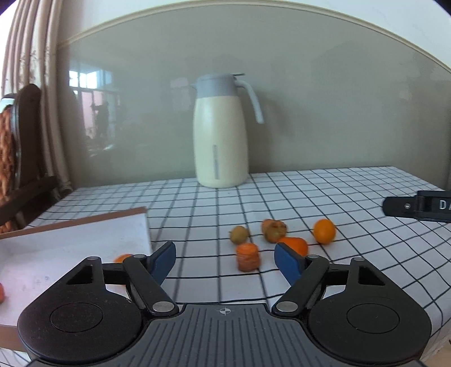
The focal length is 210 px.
1. Suppose a haze effect is added that grows stronger toward the top of the picture; which of the cream thermos jug or the small round orange seen at <325, 231> looks hazier?
A) the small round orange B) the cream thermos jug
B)
2. A scanner reads this picture one horizontal line at a time, beginning with the top line. Which of the cream thermos jug or the carrot-like orange chunk does it reach first?
A) the carrot-like orange chunk B) the cream thermos jug
B)
3. If a person described the small round orange seen at <325, 231> as being to the left of the small brownish-green fruit seen at <239, 234> here, did they get it right?
A) yes B) no
B)
4. Suppose scene points in front of the lens get negative z values. Which object's z is the minimum of the two, the carrot-like orange chunk or the cream thermos jug?
A) the carrot-like orange chunk B) the cream thermos jug
B)
5. Suppose I rotate this shot 90° counterclockwise to make it portrait. Will the small round orange seen at <325, 231> sit lower or higher in the frame than the cream thermos jug?
A) higher B) lower
A)
